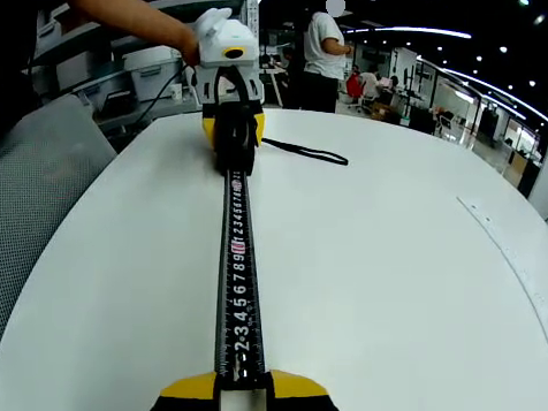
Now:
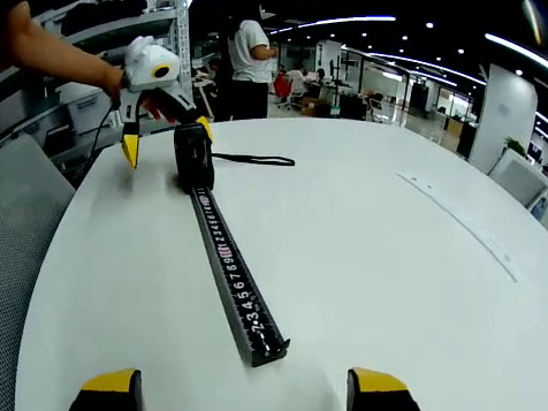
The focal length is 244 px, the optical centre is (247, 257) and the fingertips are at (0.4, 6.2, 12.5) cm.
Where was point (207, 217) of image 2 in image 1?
[234, 204]
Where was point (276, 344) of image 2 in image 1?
[254, 372]
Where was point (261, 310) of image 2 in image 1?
[254, 326]
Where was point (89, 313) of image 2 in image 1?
[86, 284]
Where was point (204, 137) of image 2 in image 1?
[248, 118]
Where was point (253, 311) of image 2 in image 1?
[245, 324]
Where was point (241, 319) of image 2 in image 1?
[226, 331]
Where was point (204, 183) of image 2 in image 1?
[241, 167]
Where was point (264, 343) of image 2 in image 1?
[242, 367]
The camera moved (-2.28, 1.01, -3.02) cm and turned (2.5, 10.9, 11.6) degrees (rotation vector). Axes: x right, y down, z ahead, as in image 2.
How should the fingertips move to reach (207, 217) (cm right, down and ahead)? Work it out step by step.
Same point in image 1: (234, 204)
Lens distortion: small
Corrected for the turn = (234, 204) rotated by (-2.5, -10.9, -11.6) degrees = (177, 222)
Shift in x = 177 - 207 = -30 px
Pixels from centre = 177 - 247 = -70 px
Depth = (focal length * move right - pixels from centre * move ahead) / shift = (244 * (-2.28) - (-70) * (-3.02)) / (-30) = (-556.32 - 211.4) / (-30) = -767.72 / (-30) = 25.6 cm
Right of the camera = (x - centre x) * depth / focal length = (207 - 247) * 25.6 / 244 = -4.2 cm
Down from the camera = (y - centre y) * depth / focal length = (217 - 257) * 25.6 / 244 = -4.2 cm
From the fingertips = (right, down, depth) - fingertips = (-4.2, -4.2, 25.6) - (0.4, 6.2, 12.5) = (-4.6, -10.4, 13.1) cm
Between the fingers? no
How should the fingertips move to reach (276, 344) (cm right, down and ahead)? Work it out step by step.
Same point in image 1: (254, 372)
Lens distortion: small
Corrected for the turn = (254, 372) rotated by (-2.5, -10.9, -11.6) degrees = (232, 387)
Shift in x = 232 - 276 = -44 px
Pixels from centre = 232 - 247 = -15 px
Depth = (focal length * move right - pixels from centre * move ahead) / shift = (244 * (-2.28) - (-15) * (-3.02)) / (-44) = (-556.32 - 45.3) / (-44) = -601.62 / (-44) = 13.7 cm
Right of the camera: about 1.7 cm
Down from the camera: about 5.1 cm
From the fingertips = (right, down, depth) - fingertips = (1.7, 5.1, 13.7) - (0.4, 6.2, 12.5) = (1.3, -1.1, 1.2) cm
Between the fingers? maybe
